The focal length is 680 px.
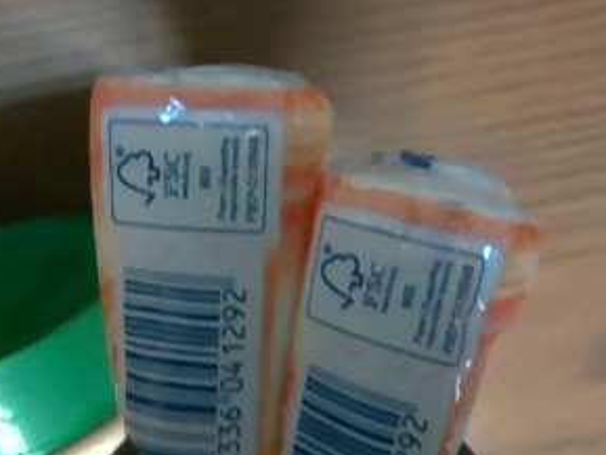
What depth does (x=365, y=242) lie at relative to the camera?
6.3 cm

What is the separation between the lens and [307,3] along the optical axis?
166 mm

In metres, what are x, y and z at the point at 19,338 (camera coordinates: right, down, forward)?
(-0.054, 0.021, 0.128)

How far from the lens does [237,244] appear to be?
65mm

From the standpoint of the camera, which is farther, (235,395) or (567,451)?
(567,451)

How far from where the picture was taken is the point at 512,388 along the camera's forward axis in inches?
9.27

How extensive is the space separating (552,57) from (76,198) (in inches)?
5.23

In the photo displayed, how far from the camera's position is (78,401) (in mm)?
131

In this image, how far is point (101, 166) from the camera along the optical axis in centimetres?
6.6

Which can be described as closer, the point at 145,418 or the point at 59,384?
the point at 145,418

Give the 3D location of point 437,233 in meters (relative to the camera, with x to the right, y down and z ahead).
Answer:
(0.012, 0.001, 0.061)

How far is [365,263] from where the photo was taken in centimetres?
6.3

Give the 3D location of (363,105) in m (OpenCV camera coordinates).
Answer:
(0.016, -0.032, 0.180)

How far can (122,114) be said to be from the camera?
64 millimetres

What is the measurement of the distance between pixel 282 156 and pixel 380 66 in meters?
0.120

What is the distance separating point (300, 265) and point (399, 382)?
0.047 ft

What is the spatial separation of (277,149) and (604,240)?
181 millimetres

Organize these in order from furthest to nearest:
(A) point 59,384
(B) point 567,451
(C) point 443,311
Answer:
1. (B) point 567,451
2. (A) point 59,384
3. (C) point 443,311

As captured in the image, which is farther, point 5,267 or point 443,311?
point 5,267

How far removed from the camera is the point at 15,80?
6.25 inches

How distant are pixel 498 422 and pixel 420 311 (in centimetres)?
19.7

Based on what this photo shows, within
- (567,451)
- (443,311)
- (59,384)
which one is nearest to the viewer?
(443,311)
